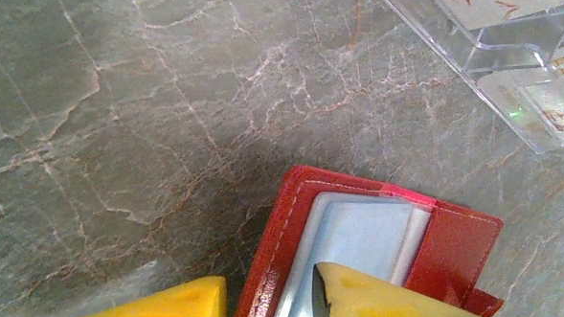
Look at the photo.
Prompt: Is the red card holder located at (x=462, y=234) on the gripper's right or left side?
Response: Right

Prompt: Is the red card holder beyond where the jaws end up after a 2 inches advance along their pointing direction?
Response: Yes

